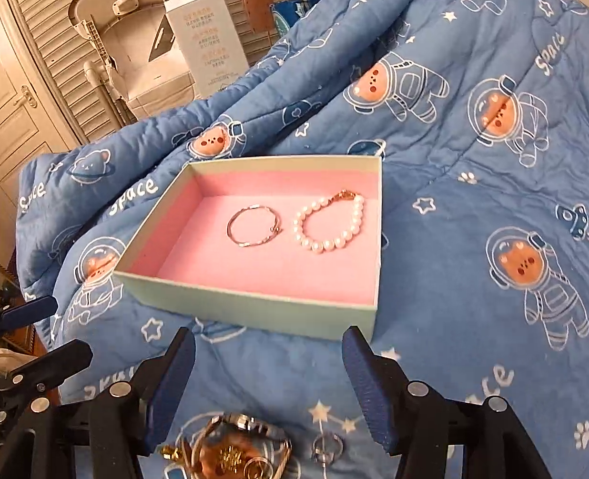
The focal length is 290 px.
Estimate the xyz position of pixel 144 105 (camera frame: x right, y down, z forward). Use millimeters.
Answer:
(-591, -557, 987)

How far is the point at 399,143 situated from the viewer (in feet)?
1.00

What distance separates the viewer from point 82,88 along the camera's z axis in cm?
97.0

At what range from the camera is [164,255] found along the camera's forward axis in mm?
266

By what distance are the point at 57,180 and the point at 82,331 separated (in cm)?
19.4

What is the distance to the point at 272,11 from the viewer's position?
1.562ft

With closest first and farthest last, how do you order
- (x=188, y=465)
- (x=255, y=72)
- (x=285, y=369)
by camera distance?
(x=188, y=465), (x=285, y=369), (x=255, y=72)

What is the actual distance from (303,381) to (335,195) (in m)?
0.18

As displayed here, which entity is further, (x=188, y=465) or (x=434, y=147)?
(x=434, y=147)

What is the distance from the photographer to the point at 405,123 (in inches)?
11.39

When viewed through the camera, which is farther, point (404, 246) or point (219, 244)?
point (219, 244)

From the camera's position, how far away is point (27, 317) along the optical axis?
0.511 ft

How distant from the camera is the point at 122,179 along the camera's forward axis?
0.31 m

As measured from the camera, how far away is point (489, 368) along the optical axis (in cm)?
14.7

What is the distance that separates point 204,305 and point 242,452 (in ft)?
0.34

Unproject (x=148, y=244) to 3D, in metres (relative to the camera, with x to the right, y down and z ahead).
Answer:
(-0.133, 0.004, 0.244)

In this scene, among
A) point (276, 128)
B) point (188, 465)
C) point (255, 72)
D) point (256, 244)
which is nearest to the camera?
point (188, 465)

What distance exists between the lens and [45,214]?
0.877ft

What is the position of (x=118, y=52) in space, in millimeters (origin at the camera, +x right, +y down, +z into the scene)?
(-737, -839, 917)

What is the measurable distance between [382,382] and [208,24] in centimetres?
61.1

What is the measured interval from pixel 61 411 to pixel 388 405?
0.10 metres

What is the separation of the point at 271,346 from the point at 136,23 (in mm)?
1417

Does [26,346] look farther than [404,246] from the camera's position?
Yes
